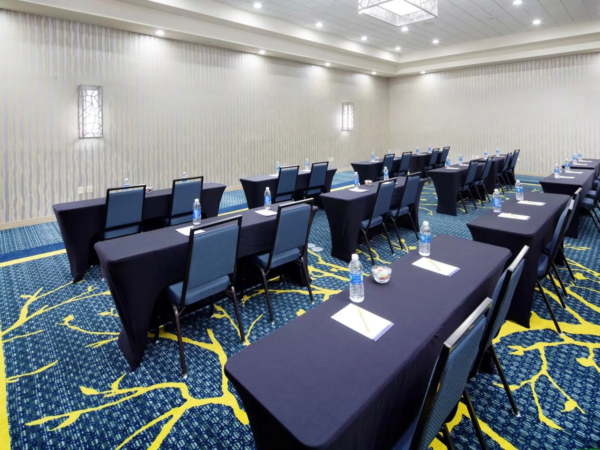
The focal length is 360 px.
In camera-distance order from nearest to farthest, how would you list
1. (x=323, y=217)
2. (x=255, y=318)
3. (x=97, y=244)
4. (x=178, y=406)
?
(x=178, y=406)
(x=97, y=244)
(x=255, y=318)
(x=323, y=217)

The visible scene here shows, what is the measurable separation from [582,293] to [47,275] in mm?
5714

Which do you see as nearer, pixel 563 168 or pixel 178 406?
pixel 178 406

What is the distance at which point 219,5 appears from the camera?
7.68 m

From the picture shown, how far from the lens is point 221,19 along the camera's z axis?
25.5 ft

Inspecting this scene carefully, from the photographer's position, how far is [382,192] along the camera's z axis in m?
4.37

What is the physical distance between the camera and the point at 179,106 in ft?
27.1

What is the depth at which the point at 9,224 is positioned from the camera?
626cm

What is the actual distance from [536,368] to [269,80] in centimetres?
951

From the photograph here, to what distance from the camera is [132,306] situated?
8.09ft

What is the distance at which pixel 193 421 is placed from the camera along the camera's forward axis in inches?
82.1

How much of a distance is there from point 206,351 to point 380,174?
6874mm

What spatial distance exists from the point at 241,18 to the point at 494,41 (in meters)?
7.70

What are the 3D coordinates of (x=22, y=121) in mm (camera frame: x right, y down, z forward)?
(-4670, -1743, 6154)

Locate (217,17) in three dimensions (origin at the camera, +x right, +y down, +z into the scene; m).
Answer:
(-1.74, -4.38, 7.63)

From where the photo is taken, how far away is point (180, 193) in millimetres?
4718

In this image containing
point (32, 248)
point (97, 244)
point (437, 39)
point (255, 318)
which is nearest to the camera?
point (97, 244)

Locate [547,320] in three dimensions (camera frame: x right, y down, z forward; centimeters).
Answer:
(211, 81, 304)

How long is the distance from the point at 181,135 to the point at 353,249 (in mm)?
5682

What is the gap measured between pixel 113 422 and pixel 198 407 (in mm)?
472

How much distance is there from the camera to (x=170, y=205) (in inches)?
187

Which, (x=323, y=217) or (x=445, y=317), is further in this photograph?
(x=323, y=217)

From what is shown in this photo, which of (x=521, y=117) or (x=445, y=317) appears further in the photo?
(x=521, y=117)
